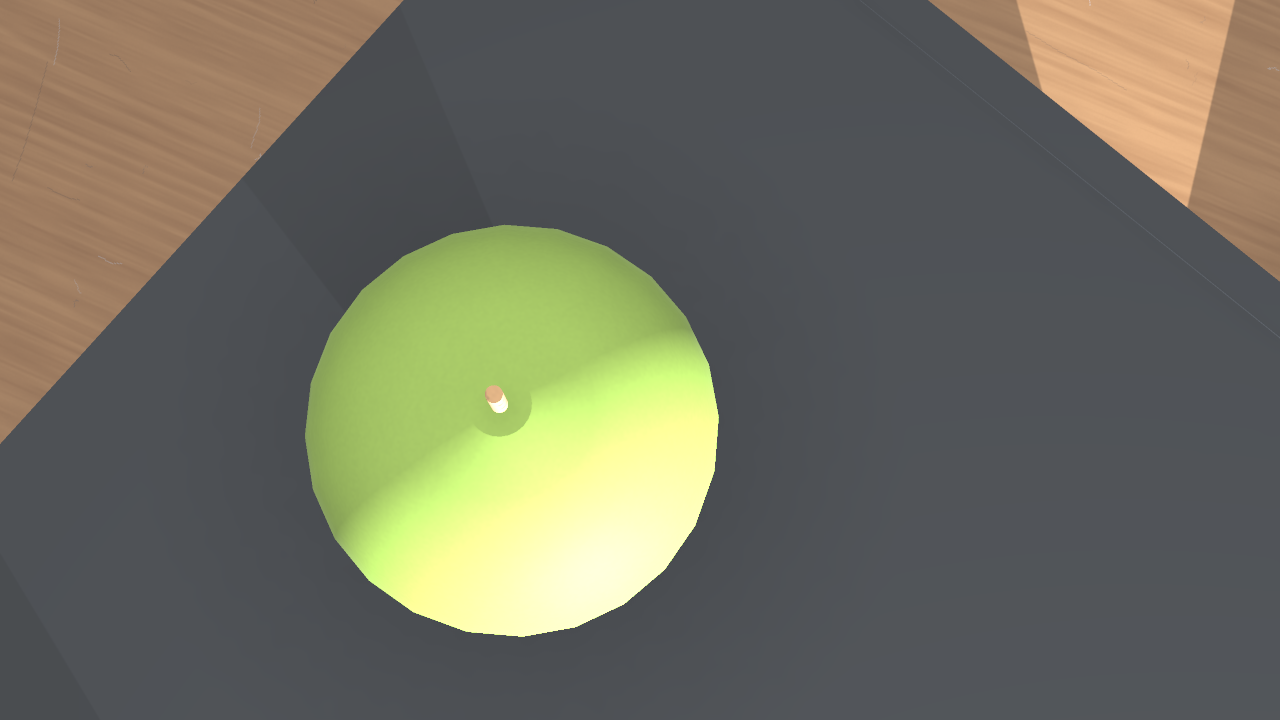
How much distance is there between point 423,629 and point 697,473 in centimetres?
6.6

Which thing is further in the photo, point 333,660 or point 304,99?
point 304,99

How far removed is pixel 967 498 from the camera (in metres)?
0.337

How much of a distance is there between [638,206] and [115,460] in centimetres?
10.1

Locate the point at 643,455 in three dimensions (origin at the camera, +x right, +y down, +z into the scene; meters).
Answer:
(0.001, 0.014, 0.285)

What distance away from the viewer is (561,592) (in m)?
0.289

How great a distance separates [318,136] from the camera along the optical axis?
0.348 meters

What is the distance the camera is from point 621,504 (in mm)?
285

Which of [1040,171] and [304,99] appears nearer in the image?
[1040,171]

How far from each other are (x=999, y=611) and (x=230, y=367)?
0.456ft

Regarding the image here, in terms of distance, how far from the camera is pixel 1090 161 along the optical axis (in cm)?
34.6

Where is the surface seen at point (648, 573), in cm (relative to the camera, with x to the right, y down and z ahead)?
(0.1, 3.3, 29.9)

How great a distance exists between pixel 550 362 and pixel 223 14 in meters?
0.573

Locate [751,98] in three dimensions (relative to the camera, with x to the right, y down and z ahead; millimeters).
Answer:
(20, -46, 349)

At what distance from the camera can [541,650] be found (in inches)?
13.13

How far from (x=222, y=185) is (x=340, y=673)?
1.638 feet

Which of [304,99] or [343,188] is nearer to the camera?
[343,188]

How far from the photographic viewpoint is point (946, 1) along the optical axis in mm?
812

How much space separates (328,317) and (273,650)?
0.058 m

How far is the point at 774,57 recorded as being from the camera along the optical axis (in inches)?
13.77

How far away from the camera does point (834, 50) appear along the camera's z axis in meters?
0.350
